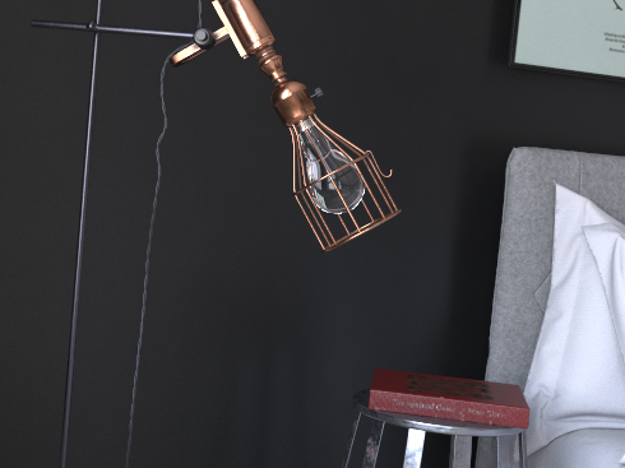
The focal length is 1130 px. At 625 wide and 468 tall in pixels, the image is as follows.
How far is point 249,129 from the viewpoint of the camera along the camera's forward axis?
2977 millimetres

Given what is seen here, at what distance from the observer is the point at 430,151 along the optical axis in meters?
3.21

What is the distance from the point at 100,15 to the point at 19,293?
855mm

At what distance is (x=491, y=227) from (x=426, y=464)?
0.71 meters

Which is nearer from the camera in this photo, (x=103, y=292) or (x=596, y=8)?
(x=103, y=292)

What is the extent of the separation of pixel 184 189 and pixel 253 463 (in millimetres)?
779

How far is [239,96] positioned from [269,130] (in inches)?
4.9

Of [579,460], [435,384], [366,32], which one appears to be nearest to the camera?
[435,384]

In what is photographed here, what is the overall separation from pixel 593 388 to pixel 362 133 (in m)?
0.91

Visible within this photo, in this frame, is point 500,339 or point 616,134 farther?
point 616,134

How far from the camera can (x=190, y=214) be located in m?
2.93

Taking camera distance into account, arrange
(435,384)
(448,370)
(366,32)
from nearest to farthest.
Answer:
(435,384), (366,32), (448,370)

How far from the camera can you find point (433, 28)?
10.4 ft

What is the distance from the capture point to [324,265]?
311 cm

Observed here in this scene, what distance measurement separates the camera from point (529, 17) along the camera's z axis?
3237mm

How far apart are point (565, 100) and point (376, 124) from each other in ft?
2.04

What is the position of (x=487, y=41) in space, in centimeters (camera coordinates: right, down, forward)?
(49, -55, 325)

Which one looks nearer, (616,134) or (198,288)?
(198,288)

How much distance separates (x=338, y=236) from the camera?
10.2 feet

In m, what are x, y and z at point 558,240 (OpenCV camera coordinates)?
(0.67, 0.02, 3.15)

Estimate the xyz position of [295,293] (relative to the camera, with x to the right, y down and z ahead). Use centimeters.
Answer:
(-5, 16, 308)

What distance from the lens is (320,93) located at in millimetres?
2204

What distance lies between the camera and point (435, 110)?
3199 mm
